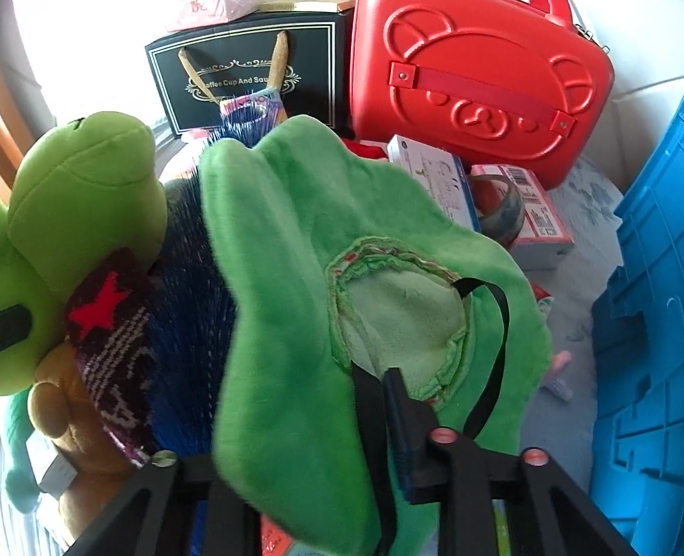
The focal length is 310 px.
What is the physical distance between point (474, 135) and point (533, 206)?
3.94 inches

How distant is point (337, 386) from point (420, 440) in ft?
0.12

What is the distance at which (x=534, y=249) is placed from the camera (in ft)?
0.83

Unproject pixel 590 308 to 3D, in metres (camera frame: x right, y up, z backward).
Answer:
(0.271, -0.030, -0.257)

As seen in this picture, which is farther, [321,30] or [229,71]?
[229,71]

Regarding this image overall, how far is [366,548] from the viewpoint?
75mm

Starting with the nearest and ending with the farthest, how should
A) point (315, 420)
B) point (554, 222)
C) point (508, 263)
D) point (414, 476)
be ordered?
1. point (414, 476)
2. point (315, 420)
3. point (508, 263)
4. point (554, 222)

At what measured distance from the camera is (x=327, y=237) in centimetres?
13.4

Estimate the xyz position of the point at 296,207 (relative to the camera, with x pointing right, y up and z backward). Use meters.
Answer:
(-0.019, 0.029, -0.124)

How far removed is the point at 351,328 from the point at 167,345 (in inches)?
3.01

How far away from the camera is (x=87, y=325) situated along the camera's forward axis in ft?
0.33

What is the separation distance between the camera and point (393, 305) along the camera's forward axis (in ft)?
0.46

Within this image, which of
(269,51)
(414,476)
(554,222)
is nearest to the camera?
(414,476)

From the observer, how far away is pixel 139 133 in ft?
0.37

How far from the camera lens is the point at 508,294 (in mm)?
155

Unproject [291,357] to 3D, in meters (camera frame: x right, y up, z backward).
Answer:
(-0.014, -0.022, -0.084)

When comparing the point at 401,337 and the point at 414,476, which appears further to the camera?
the point at 401,337

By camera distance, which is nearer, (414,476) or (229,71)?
(414,476)

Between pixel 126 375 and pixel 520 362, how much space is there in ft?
0.65

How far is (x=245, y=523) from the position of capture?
0.05 meters

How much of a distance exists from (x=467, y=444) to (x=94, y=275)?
163 mm

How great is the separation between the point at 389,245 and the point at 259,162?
73 millimetres

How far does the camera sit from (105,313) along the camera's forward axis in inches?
4.18
